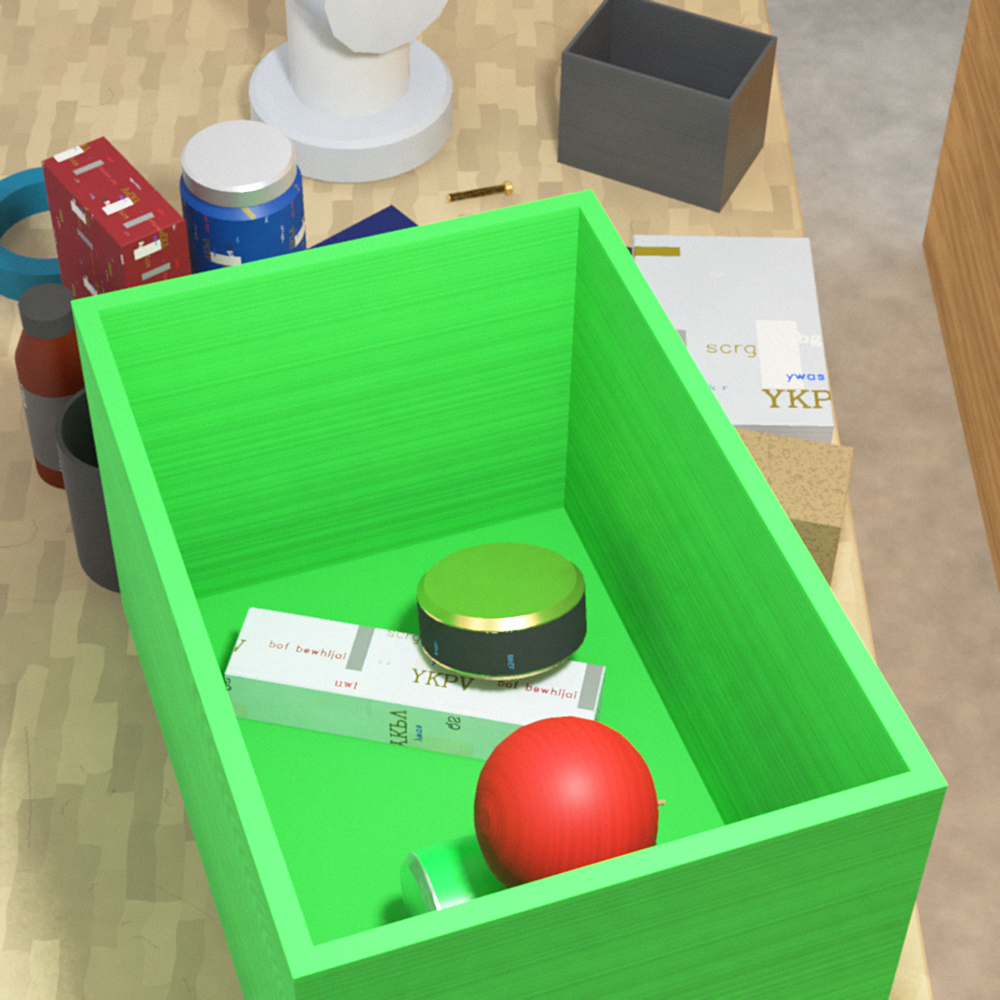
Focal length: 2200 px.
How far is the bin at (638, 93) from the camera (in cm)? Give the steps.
True size: about 14.5 cm
Edge pixels: (561, 71), (765, 130)
Size in the image = sqrt((765 - 561)^2 + (130 - 71)^2) = 212 px
Distance = focal length * true size / size in the image = 2200 * 14.5 / 212 = 150.5 cm
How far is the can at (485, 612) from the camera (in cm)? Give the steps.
True size: about 8.3 cm
Edge pixels: (418, 618), (585, 604)
Size in the image = sqrt((585 - 418)^2 + (618 - 604)^2) = 168 px
Distance = focal length * true size / size in the image = 2200 * 8.3 / 168 = 108.7 cm
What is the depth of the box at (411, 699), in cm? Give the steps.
True size: about 5.1 cm
Edge pixels: (404, 745), (421, 645)
Size in the image = sqrt((421 - 404)^2 + (745 - 645)^2) = 101 px
Distance = focal length * true size / size in the image = 2200 * 5.1 / 101 = 111.1 cm
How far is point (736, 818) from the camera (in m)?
1.07
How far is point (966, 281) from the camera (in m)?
2.44
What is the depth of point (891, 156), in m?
2.79
